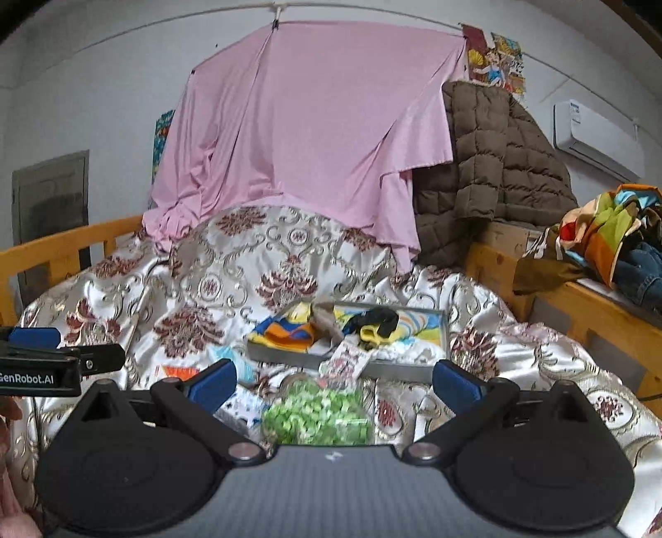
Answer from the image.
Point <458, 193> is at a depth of 78 centimetres.
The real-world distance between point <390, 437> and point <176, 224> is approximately 95 centimetres.
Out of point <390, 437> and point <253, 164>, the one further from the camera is point <253, 164>.
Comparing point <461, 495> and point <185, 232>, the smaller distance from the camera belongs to point <461, 495>.
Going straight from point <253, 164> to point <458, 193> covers 82 centimetres.
